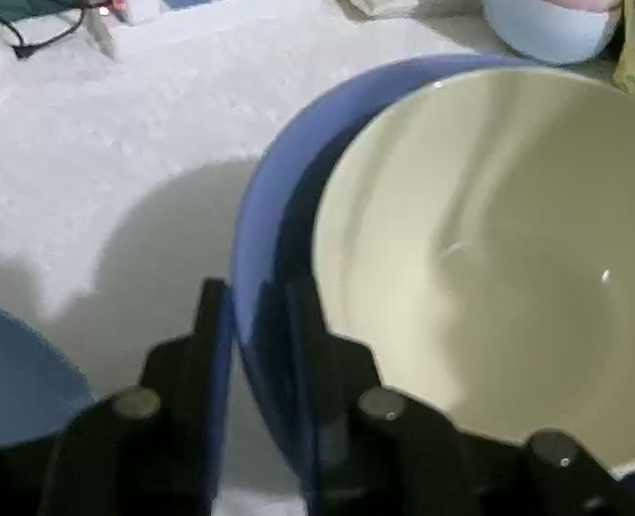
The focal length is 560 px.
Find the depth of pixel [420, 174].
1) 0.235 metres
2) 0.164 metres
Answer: 2)
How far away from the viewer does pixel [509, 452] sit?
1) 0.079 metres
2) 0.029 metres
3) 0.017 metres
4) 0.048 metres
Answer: 1)
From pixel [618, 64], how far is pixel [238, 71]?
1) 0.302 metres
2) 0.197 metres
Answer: 1)
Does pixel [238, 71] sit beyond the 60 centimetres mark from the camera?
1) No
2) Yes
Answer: 1)
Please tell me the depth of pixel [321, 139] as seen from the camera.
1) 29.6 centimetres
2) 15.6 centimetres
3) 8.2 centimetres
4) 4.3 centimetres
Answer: 2)
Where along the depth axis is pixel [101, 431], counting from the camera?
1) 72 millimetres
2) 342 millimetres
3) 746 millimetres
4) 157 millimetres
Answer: 1)
